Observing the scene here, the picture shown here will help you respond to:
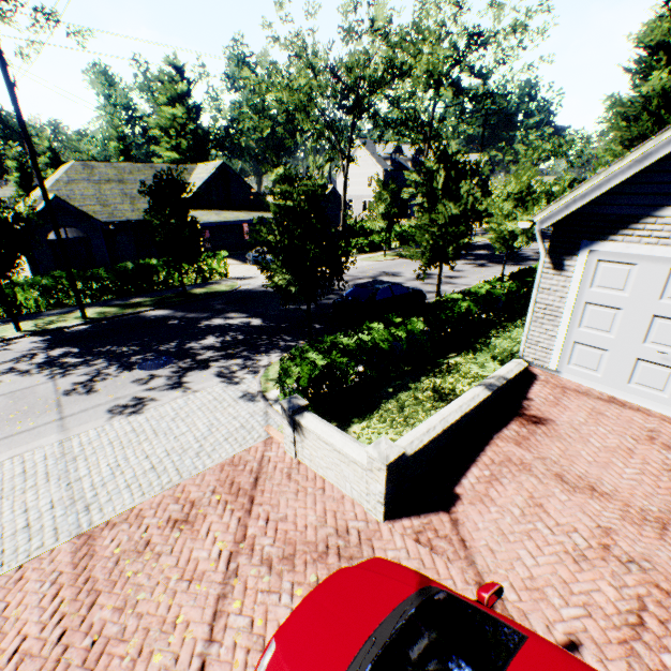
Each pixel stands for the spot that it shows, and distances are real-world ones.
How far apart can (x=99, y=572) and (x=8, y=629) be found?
41.6 inches

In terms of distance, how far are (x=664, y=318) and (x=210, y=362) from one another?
12.0 m

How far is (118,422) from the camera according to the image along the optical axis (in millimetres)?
8916

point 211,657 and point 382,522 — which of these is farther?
point 382,522

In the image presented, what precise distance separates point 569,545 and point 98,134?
3840 inches

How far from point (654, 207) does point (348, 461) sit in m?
7.10

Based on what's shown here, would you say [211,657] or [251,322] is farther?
[251,322]

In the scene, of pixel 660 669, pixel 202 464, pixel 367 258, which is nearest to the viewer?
pixel 660 669

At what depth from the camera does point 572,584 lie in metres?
4.11

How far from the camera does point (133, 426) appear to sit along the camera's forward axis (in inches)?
345

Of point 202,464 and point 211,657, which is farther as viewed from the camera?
point 202,464

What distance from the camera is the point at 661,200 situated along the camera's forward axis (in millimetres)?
6089

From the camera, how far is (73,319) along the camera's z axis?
16.0m

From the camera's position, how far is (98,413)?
9.33 meters

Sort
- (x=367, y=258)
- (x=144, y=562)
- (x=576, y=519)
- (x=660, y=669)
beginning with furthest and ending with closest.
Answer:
1. (x=367, y=258)
2. (x=144, y=562)
3. (x=576, y=519)
4. (x=660, y=669)

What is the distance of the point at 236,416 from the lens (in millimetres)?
9057

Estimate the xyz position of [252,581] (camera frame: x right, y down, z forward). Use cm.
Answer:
(-118, 349, 484)

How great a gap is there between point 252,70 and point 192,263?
252 feet

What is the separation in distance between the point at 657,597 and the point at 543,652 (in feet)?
8.82

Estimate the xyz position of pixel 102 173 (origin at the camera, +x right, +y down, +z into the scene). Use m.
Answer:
(-19.12, -13.32, 28.23)

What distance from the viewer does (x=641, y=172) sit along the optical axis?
6186 mm

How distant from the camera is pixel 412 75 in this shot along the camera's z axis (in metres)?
23.2

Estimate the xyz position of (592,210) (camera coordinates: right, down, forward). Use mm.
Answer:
(5126, -2493, 6863)
